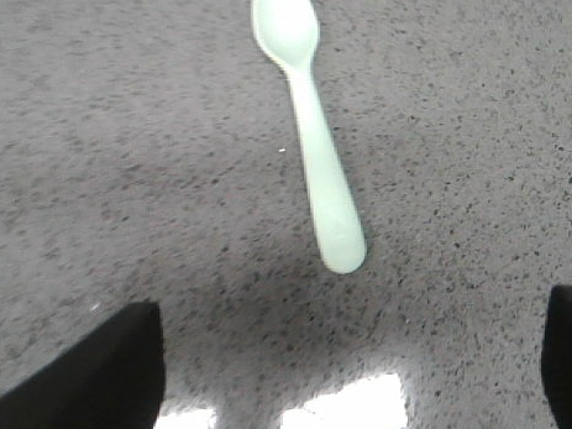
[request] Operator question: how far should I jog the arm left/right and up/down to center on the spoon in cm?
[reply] Left 3.1 centimeters / up 3.5 centimeters.
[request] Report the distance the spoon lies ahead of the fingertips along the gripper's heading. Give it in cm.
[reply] 22.0 centimeters.
